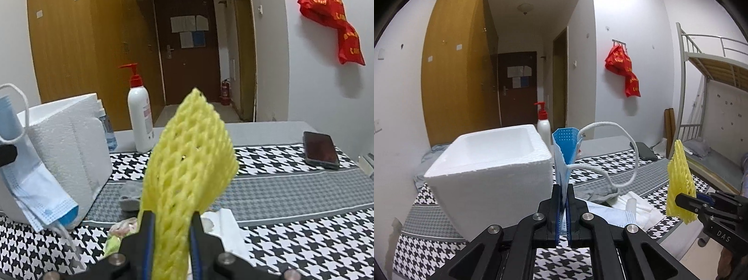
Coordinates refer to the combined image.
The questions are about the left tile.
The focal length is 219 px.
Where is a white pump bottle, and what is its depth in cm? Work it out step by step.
Position in the image: (140, 114)
Edges: (128, 110), (150, 106)
Apparent size = sqrt((150 - 128)^2 + (110 - 106)^2) = 22 px
Actual size: about 4.9 cm
Distance from the camera = focal length * actual size / apparent size = 219 * 4.9 / 22 = 48.8 cm
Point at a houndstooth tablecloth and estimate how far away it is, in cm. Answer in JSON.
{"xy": [331, 231], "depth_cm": 22.0}
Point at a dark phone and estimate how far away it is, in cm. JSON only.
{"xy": [320, 149], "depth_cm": 39.0}
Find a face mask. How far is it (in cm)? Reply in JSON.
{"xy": [27, 174], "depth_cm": 18.8}
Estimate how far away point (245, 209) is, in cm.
29.1
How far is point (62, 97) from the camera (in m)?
1.51
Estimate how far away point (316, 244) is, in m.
0.21
